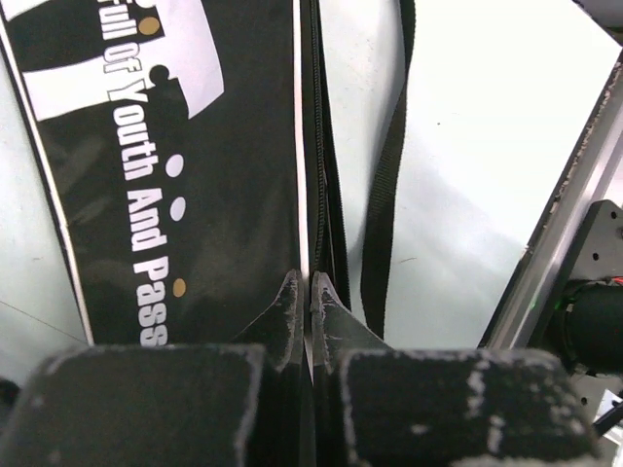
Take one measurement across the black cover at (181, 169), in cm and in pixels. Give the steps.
Real size ≈ 13.7 cm
Edge pixels: (45, 173), (296, 166)
Apparent size = √((296 - 45)² + (173 - 166)²) = 251 px
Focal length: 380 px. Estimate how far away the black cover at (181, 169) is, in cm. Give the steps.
Depth = focal length · real size / apparent size = 380 · 13.7 / 251 = 20.7 cm
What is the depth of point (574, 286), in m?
0.28
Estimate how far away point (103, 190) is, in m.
0.21
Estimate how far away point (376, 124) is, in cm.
26.2
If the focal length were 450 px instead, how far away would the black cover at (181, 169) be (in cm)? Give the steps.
Depth = focal length · real size / apparent size = 450 · 13.7 / 251 = 24.6 cm
